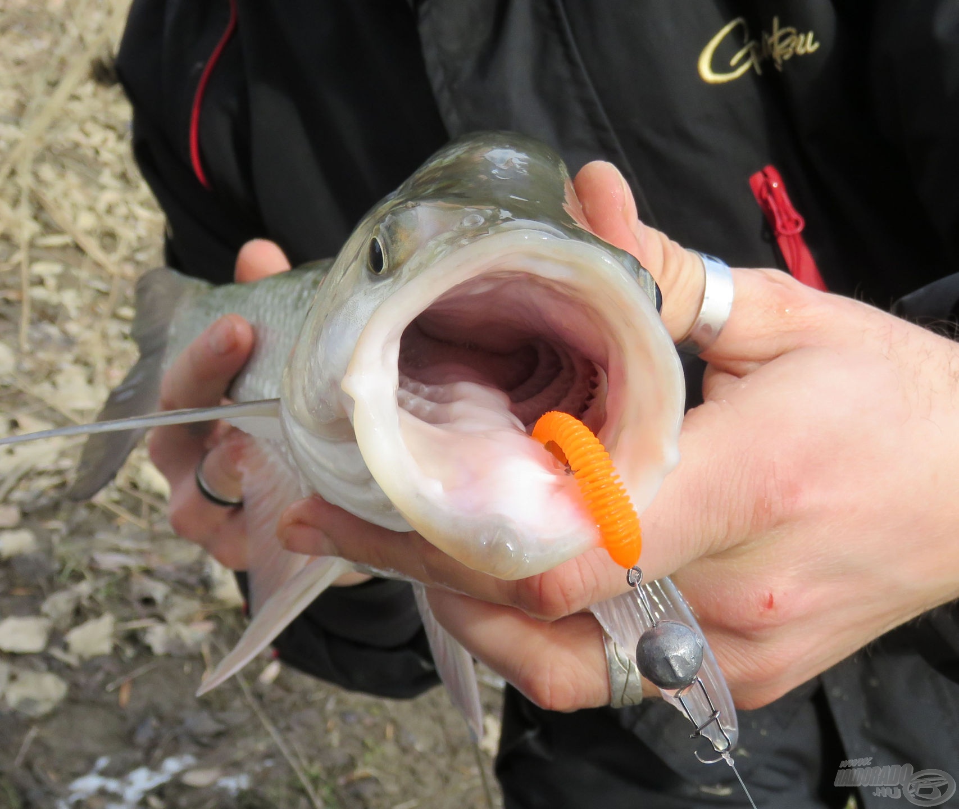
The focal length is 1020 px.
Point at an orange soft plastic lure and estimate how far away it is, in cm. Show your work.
Position in the image: (595, 483)
Edges: (553, 410), (639, 558)
Span in the image = sqrt((639 - 553)^2 + (558 - 410)^2) = 171 px
Actual span ≈ 4.2 cm
Distance = focal length * actual span / span in the image = 1020 * 4.2 / 171 = 25.1 cm
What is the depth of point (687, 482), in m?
0.315
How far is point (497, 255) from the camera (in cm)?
25.5
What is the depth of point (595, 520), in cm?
24.9
